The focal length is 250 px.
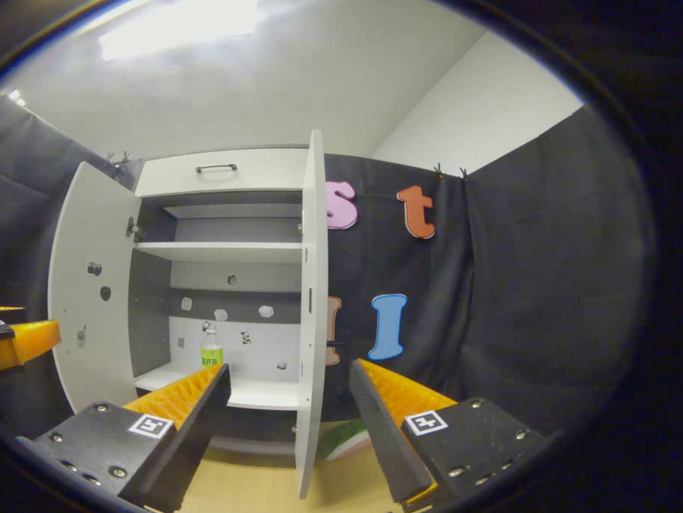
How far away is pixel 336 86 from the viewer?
4.879 feet

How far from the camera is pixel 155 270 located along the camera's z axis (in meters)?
0.581

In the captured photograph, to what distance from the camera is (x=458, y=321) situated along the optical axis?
1.027 metres

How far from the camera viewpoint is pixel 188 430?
0.055m

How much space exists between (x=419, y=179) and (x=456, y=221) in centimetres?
29.9

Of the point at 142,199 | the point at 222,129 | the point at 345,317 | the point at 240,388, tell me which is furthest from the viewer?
the point at 222,129

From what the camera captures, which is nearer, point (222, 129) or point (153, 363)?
point (153, 363)

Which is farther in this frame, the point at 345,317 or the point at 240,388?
the point at 345,317

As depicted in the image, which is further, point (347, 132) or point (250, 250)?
point (347, 132)

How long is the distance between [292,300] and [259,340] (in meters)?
0.202

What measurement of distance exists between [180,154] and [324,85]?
1.578m

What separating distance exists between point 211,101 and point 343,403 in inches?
97.06

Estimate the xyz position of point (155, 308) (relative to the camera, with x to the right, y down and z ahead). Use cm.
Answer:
(-58.2, 18.8, 57.1)

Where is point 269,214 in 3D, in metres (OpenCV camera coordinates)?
(-0.237, -0.162, 0.760)

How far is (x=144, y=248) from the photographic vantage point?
473 mm

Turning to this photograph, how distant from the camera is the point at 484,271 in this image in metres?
1.012

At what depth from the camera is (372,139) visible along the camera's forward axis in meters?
2.244

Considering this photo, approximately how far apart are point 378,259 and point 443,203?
50.2 centimetres

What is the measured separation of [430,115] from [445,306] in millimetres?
1591

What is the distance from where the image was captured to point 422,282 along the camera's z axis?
3.365ft

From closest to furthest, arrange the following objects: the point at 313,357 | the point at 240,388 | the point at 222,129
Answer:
the point at 313,357, the point at 240,388, the point at 222,129

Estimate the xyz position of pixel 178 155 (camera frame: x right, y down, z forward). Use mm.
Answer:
(-454, -350, 519)

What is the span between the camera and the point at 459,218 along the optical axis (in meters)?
1.122
